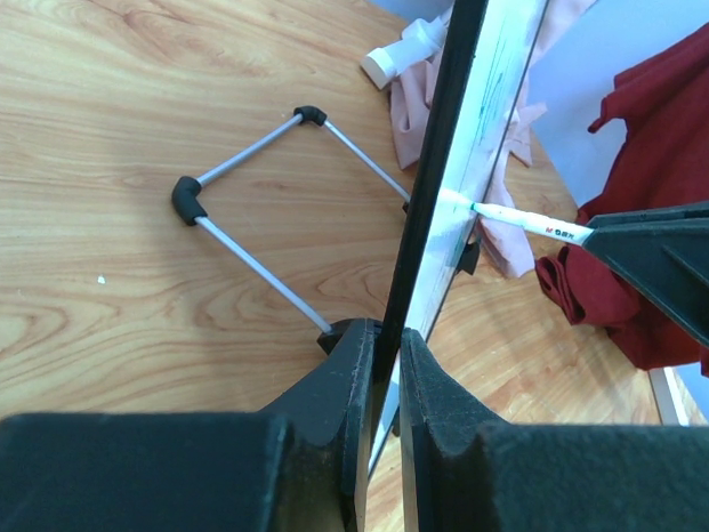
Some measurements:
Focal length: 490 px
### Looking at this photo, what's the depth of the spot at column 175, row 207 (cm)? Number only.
23.6

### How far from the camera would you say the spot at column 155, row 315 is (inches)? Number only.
8.0

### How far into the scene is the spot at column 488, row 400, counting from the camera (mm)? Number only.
331

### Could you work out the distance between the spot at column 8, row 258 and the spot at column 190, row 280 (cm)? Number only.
6.5

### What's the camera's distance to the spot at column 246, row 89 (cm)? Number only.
31.9

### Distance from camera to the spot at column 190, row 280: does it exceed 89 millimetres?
Yes.

